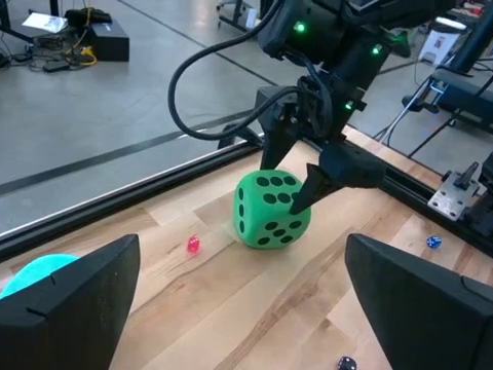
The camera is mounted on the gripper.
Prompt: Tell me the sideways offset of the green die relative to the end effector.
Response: My estimate is 0.054 m to the right.

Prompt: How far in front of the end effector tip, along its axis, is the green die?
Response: Approx. 0.272 m.

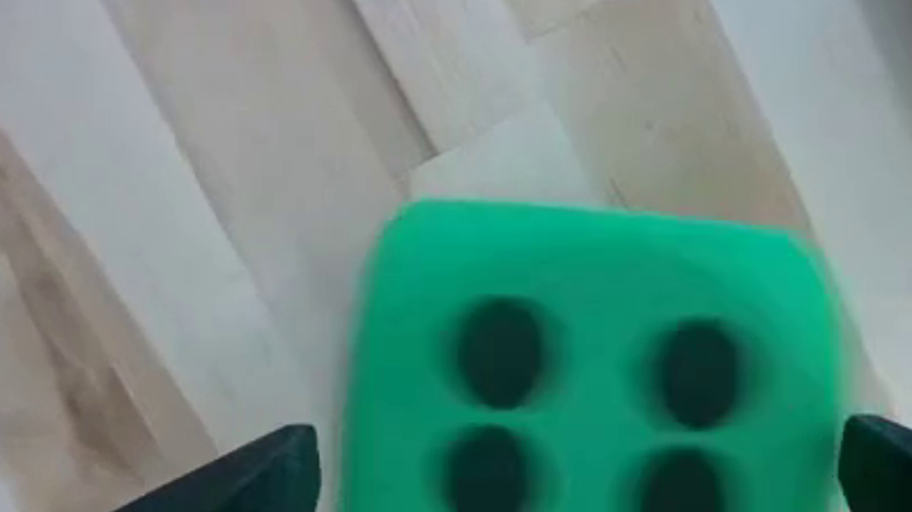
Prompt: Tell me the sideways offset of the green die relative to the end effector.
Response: My estimate is 0.001 m to the left.

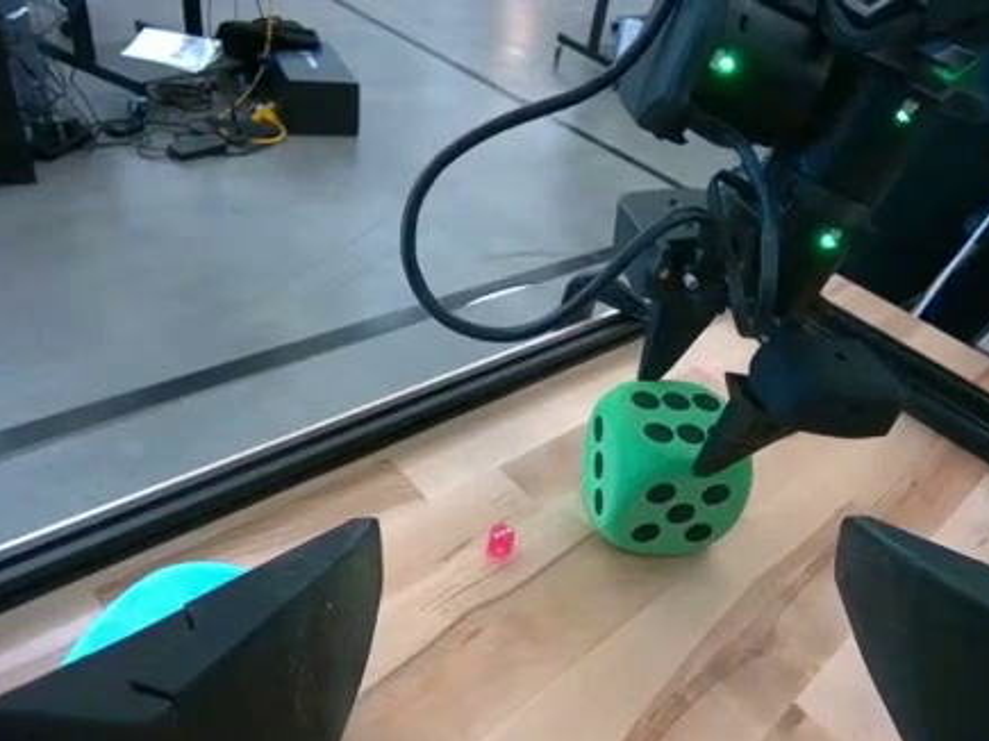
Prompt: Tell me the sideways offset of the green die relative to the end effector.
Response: My estimate is 0.052 m to the right.

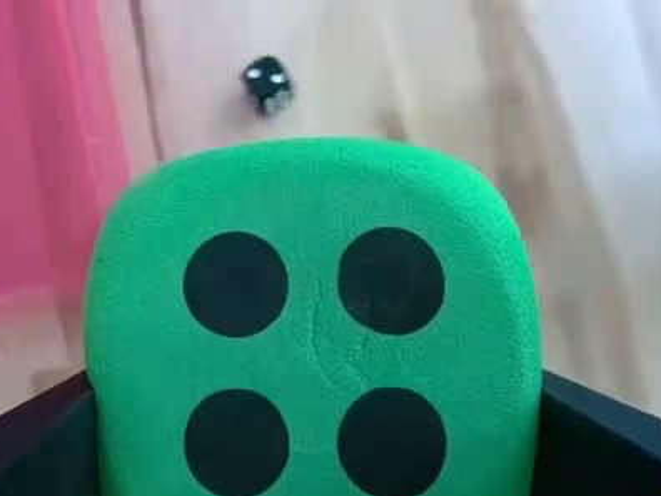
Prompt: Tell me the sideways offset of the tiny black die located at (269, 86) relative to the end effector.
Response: My estimate is 0.009 m to the left.

